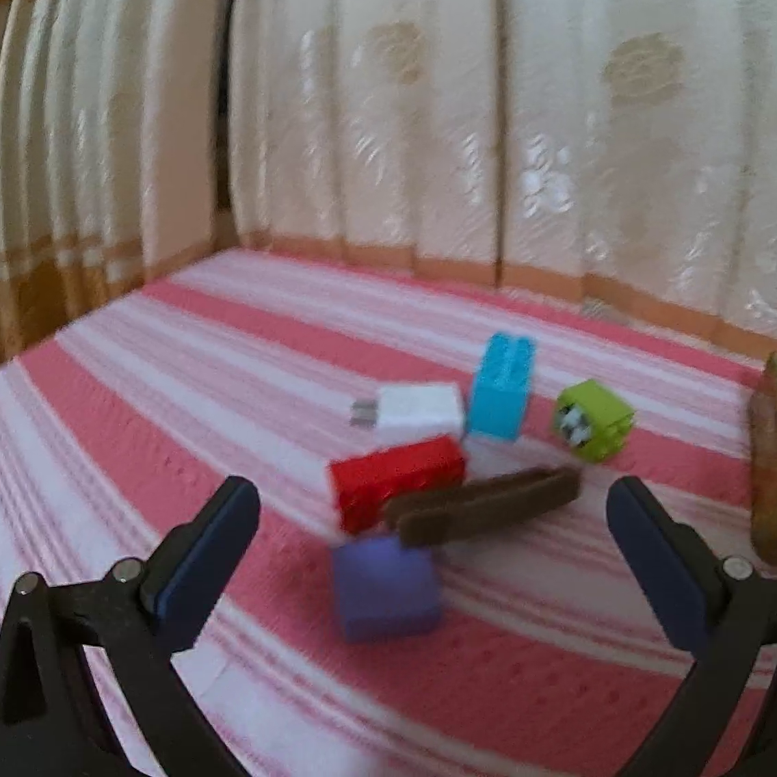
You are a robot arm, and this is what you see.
Query: In comparison with the green block located at (594, 419), is the purple block located at (386, 587) positioned left or right in the photo?
Result: left
Query: in the photo, does the blue brick located at (502, 385) have to go down or up to get to the purple block located at (386, 587)?
Result: down
Query: To reach the purple block located at (386, 587), which vertical direction in the picture must the green block located at (594, 419) travel?
Result: down
Query: If the robot picked up the green block located at (594, 419), would it need to carry it left or right to reach the red brick located at (396, 488)?
Result: left
Query: The green block located at (594, 419) is fixed. To meet it, should the purple block located at (386, 587) go farther from the camera or closer to the camera? Reply with one of those two words.
Result: farther
Query: Is the purple block located at (386, 587) supposed to come closer to the camera or go farther from the camera to get to the blue brick located at (502, 385)?
Result: farther
